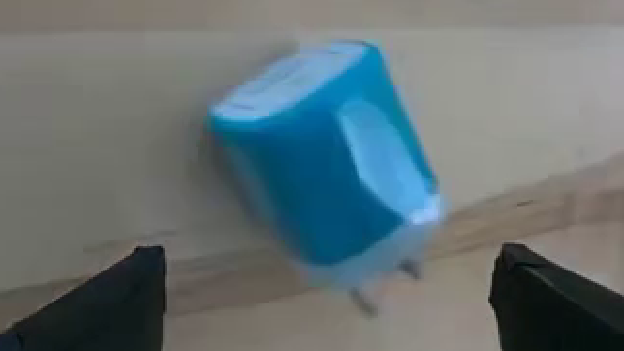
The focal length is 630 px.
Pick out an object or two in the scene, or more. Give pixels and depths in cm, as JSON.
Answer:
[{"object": "blue block", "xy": [328, 156], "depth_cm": 9.5}]

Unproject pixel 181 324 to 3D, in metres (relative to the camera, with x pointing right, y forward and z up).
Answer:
(-0.026, 0.121, -0.029)

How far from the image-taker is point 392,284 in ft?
0.477

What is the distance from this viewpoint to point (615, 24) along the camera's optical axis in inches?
6.40

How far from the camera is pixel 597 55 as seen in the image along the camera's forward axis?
16.2cm

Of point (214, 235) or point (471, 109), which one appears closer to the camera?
point (214, 235)

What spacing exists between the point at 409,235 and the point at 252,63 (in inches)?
1.69

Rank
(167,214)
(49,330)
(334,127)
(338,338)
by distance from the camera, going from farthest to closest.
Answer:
(338,338) > (167,214) > (334,127) > (49,330)

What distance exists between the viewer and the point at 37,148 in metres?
0.102

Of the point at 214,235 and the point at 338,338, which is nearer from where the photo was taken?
the point at 214,235

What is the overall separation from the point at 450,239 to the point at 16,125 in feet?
0.323

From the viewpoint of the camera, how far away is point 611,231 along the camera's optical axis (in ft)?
0.591

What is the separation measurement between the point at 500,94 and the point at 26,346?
0.117 meters

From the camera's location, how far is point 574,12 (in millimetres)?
154

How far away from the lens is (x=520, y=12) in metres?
0.146

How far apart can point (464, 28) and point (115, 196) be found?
83mm

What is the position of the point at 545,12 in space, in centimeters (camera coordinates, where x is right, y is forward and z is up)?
(5.5, 15.0, 3.8)

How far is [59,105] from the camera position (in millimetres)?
102
